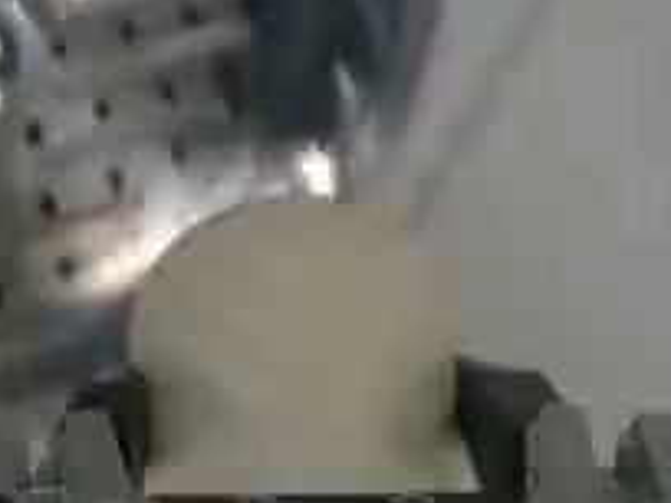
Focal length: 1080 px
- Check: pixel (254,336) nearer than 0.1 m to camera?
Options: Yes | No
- No
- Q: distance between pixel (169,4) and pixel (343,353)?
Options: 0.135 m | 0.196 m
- 0.196 m
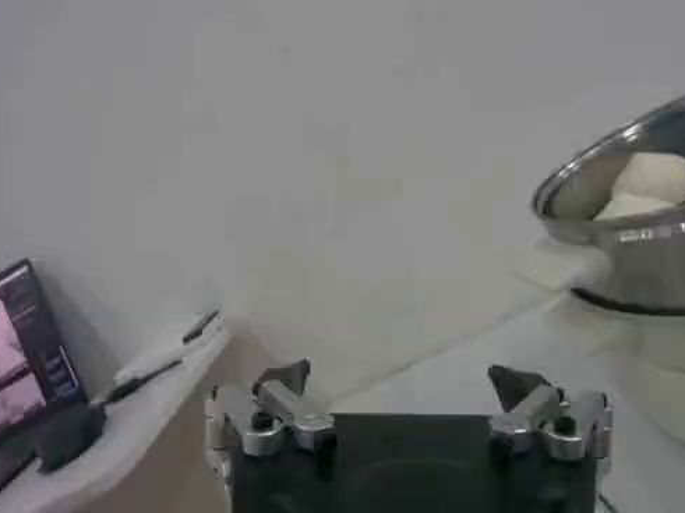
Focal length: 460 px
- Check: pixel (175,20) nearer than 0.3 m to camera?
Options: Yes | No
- No
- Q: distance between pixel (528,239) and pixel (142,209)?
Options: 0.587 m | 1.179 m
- 0.587 m
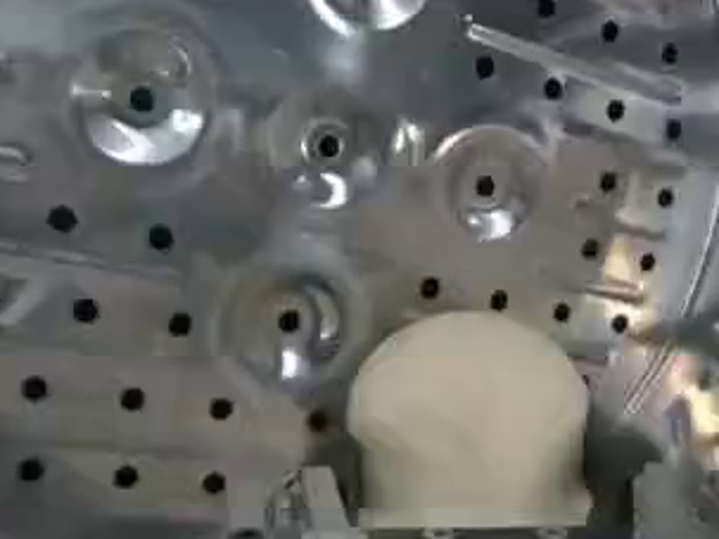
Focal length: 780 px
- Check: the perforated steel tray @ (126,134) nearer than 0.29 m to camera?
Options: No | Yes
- Yes
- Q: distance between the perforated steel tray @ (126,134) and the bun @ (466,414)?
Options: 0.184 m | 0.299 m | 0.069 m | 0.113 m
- 0.113 m
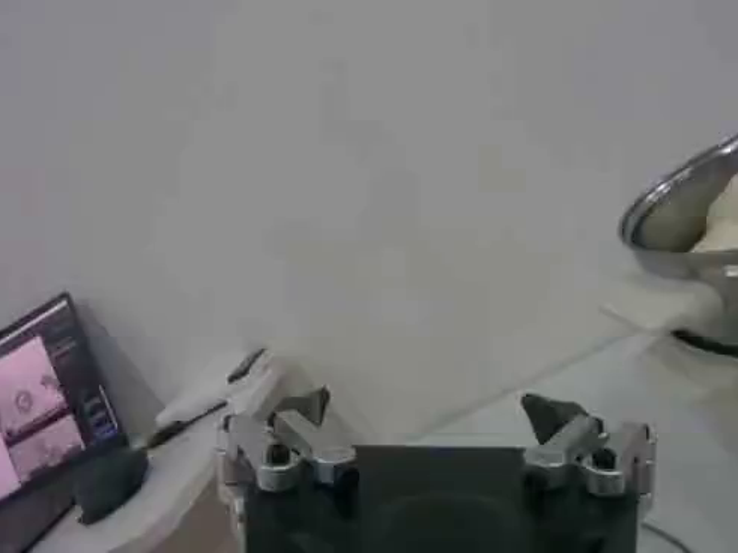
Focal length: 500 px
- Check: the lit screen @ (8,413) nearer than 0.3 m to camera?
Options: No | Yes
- No
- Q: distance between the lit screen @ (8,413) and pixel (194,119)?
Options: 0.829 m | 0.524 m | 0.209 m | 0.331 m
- 0.524 m
